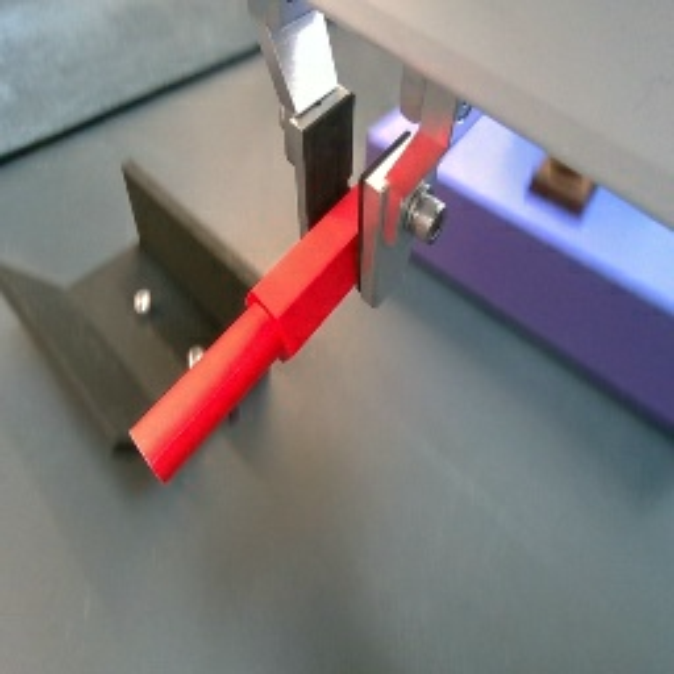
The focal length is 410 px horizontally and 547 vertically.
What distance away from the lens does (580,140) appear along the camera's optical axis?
2.41 inches

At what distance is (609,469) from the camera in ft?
0.693

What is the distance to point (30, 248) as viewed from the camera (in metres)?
0.275

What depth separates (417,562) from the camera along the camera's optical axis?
7.15 inches

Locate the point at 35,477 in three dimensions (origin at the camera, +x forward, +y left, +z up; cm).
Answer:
(19.2, 13.9, -5.0)

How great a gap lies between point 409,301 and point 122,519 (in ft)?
0.611

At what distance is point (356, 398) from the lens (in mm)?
226

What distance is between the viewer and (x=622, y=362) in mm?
223

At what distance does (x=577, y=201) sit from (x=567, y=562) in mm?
144

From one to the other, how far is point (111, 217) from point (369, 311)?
195 millimetres

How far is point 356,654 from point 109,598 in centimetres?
10.2

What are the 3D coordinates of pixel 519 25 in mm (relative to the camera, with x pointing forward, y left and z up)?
(61, -29, 35)

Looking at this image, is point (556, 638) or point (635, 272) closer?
point (556, 638)

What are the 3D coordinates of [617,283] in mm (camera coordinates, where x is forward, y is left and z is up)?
(209, -148, 21)

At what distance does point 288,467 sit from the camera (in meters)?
0.202

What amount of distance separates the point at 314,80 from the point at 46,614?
0.184 meters

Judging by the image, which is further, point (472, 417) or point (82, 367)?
point (472, 417)

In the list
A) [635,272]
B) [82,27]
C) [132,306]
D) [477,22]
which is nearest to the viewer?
[477,22]

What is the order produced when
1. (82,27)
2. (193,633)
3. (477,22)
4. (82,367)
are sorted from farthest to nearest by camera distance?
(82,27) > (82,367) > (193,633) > (477,22)

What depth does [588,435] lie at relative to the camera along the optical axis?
8.72 inches

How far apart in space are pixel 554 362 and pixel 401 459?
0.372ft

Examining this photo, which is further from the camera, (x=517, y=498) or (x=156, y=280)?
(x=156, y=280)

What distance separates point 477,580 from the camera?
0.179m
